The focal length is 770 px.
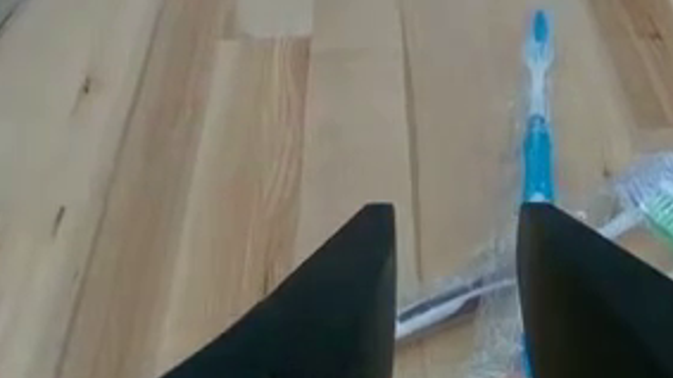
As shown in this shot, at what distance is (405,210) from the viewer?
0.295 metres

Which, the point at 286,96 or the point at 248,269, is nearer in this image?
the point at 248,269

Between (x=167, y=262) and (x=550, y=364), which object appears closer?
(x=550, y=364)

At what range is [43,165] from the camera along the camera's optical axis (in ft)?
1.081

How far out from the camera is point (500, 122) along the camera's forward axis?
31.9cm

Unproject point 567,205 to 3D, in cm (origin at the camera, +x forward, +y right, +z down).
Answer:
(28.9, 8.8, 0.6)

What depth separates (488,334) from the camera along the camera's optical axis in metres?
0.259

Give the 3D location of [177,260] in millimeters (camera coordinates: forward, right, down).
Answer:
(291, -57, 25)

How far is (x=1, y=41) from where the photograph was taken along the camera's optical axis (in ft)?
1.269

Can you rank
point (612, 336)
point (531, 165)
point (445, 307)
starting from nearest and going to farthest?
1. point (612, 336)
2. point (445, 307)
3. point (531, 165)

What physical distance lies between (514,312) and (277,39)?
0.179 meters

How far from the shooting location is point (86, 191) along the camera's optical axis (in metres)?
0.317

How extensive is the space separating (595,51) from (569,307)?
285 millimetres

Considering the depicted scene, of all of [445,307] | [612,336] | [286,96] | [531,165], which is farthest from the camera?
[286,96]

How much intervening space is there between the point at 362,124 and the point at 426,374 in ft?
0.377

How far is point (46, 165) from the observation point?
0.329 meters

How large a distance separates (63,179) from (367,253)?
0.261 meters

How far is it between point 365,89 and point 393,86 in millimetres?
13

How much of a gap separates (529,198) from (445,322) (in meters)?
0.054

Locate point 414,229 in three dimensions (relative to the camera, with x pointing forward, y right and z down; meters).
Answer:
(0.290, 0.030, 0.015)

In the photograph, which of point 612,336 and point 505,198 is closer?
point 612,336

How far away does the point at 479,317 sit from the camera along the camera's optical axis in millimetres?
264

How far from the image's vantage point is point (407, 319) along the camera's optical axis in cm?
26.2
